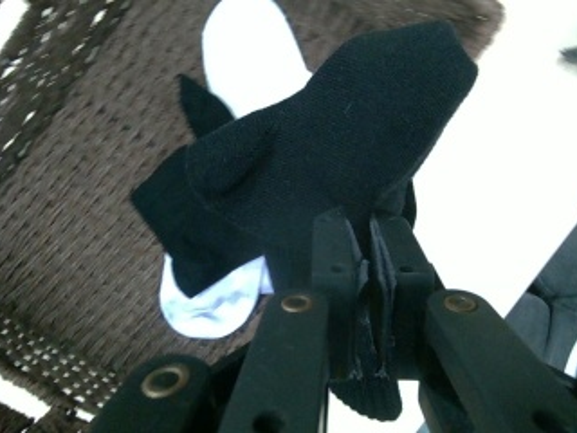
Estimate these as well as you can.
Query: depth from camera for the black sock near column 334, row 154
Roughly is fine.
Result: 0.14 m
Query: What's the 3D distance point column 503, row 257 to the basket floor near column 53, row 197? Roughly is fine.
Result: 0.40 m
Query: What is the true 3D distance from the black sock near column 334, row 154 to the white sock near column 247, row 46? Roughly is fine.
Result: 0.22 m
